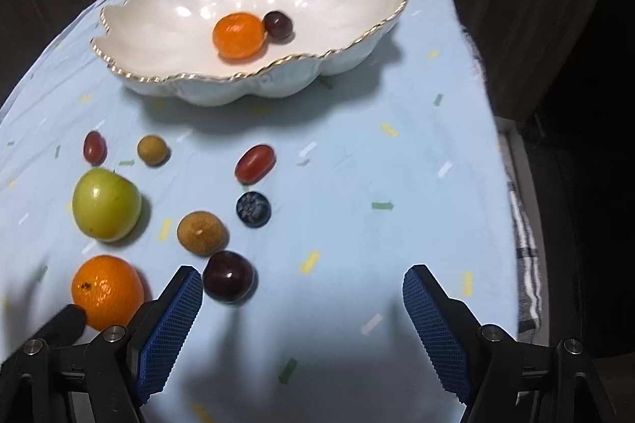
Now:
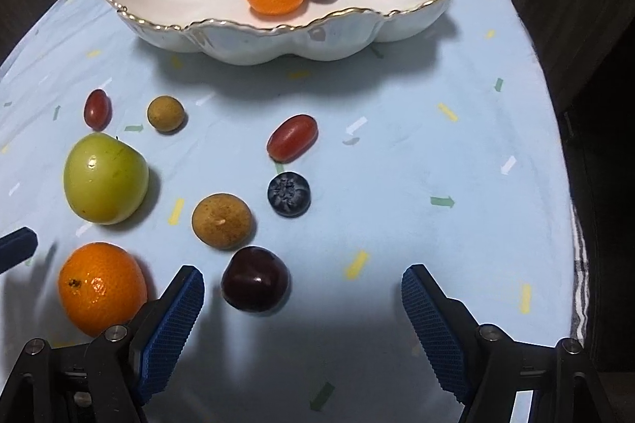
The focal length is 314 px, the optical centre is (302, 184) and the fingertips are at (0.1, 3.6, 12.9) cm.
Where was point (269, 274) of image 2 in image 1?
[238, 271]
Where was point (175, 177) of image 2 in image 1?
[162, 202]
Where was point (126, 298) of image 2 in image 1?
[127, 298]
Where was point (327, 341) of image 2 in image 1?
[290, 324]
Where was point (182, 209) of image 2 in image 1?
[169, 228]
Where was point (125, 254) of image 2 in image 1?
[125, 263]
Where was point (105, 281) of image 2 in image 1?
[111, 282]
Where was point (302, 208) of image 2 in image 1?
[263, 219]
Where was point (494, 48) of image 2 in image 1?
[436, 66]
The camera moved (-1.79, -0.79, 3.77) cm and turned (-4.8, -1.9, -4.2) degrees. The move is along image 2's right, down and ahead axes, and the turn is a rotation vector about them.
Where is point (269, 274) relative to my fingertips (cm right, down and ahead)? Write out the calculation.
Match in image 1: (238, 271)
Lens distortion: small
With the camera's turn undone = (238, 271) rotated by (4.8, 1.9, 4.2) degrees = (245, 238)
Disparity in y = 238 - 274 = -36 px
Pixels from centre = 238 - 184 = 54 px
Depth = (focal length * move down - pixels from centre * move ahead) / disparity = (314 * (-0.79) - 54 * 3.77) / (-36) = (-248.06 - 203.58) / (-36) = -451.64 / (-36) = 12.5 cm
Right of the camera = (x - centre x) * depth / focal length = (269 - 302) * 12.5 / 314 = -1.3 cm
Down from the camera = (y - centre y) * depth / focal length = (274 - 184) * 12.5 / 314 = 3.6 cm
Offset = (right, down, depth) - fingertips = (-1.3, 3.6, 12.5) - (0.1, 3.6, 12.9) = (-1.4, 0.0, -0.4) cm
Would closing now pinch that exact spot? yes
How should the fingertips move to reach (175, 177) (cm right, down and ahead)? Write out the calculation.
Match in image 1: (162, 202)
Lens distortion: too large to triangulate
Estimated depth ≈ 16.9 cm
Right of the camera ≈ -7.3 cm
Down from the camera ≈ -0.4 cm
Offset = (right, down, depth) - fingertips = (-7.3, -0.4, 16.9) - (0.1, 3.6, 12.9) = (-7.4, -4.0, 4.0) cm
Would closing now pinch that exact spot? no
